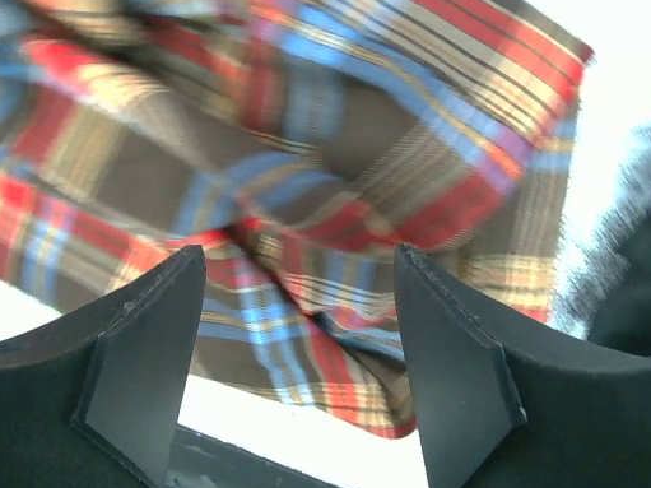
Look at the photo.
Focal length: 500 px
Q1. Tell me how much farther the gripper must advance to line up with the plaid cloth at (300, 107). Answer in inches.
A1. approx. 3.1 in

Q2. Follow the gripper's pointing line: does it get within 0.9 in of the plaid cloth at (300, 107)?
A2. yes

